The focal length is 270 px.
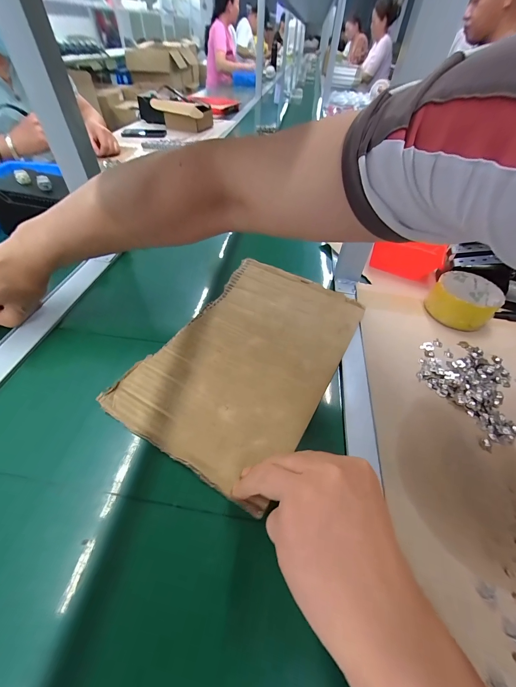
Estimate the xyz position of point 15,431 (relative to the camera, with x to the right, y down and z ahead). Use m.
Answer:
(-0.393, 0.142, 0.440)

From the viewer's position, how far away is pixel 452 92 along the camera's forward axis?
0.471 feet

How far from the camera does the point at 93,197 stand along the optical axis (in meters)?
0.271

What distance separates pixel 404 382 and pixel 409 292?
19.2 cm

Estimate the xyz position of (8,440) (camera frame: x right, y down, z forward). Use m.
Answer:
(-0.397, 0.154, 0.430)

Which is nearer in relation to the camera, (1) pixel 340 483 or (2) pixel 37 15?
(1) pixel 340 483

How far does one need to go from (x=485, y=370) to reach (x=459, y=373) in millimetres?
37

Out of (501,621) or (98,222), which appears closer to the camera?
(501,621)

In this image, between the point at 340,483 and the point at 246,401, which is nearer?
the point at 340,483

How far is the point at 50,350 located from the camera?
1.530ft

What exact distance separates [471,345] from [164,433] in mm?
426

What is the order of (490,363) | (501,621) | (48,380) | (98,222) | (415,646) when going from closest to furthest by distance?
(415,646) → (501,621) → (98,222) → (490,363) → (48,380)

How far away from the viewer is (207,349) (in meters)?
0.357

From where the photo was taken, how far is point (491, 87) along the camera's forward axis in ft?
0.437

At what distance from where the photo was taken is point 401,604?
0.145 metres

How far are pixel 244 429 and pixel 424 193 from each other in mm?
253

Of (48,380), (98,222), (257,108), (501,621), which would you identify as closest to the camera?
(501,621)

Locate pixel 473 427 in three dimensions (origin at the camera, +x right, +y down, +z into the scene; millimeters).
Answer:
(240, 94, 303)

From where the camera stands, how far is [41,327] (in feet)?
1.265

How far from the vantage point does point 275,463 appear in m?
0.214

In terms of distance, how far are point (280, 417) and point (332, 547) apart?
0.152 metres

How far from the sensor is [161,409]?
0.993ft

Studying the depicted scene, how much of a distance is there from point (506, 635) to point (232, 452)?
9.56 inches
